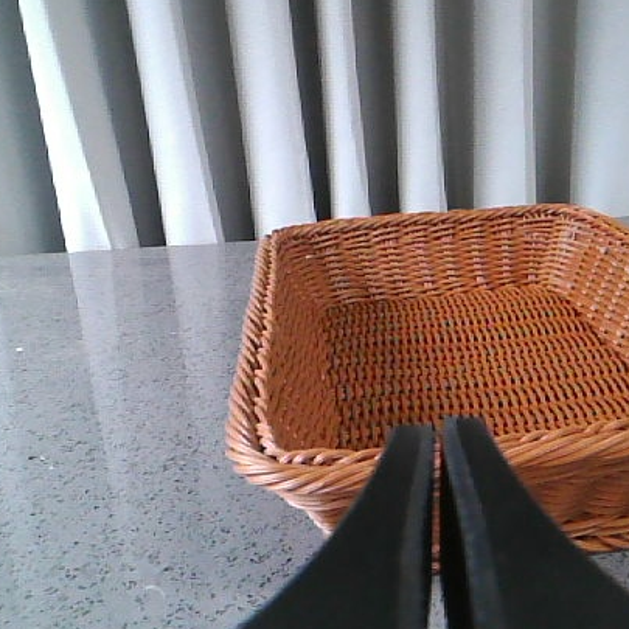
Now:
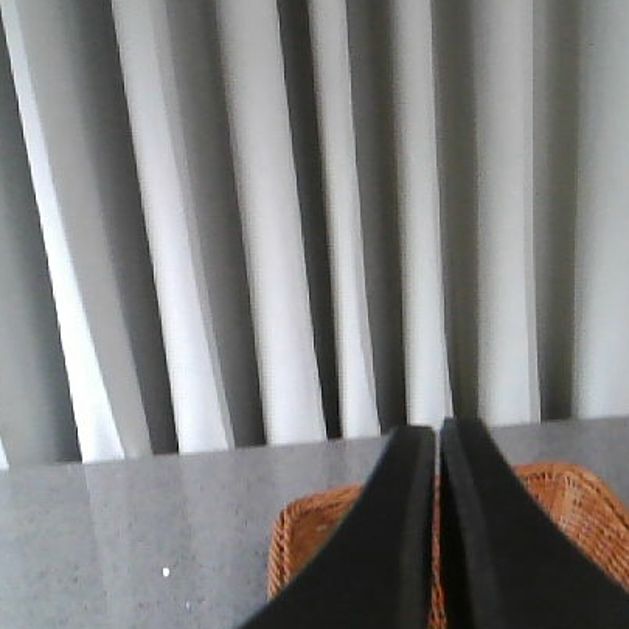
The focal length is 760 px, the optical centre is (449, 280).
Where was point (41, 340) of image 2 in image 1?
[20, 126]
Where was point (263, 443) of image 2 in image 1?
[253, 239]
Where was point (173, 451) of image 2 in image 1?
[160, 244]
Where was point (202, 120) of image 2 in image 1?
out of view
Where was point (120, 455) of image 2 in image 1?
[106, 247]
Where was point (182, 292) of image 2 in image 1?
[164, 68]
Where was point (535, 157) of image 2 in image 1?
out of view
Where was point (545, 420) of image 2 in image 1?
hidden
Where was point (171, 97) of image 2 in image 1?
out of view
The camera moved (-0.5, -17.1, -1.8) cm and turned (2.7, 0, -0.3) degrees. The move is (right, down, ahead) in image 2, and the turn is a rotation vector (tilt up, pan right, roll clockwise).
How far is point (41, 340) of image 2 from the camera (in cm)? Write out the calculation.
Match in image 1: (20, 126)
Lens distortion: small
Corrected for the turn = (20, 126) rotated by (-2.7, 0, 0.3) degrees = (24, 161)
Disparity in y = 161 - 340 = -179 px
Pixels from centre = 161 - 280 = -119 px
Depth = (focal length * move down - pixels from centre * move ahead) / disparity = (760 * (-17.1) - (-119) * (-1.8)) / (-179) = (-12996 - 214.2) / (-179) = -13210.2 / (-179) = 73.8 cm
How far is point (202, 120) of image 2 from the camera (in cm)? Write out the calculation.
Match in image 1: out of view, so can't triangulate
Estimated depth: about 70.0 cm
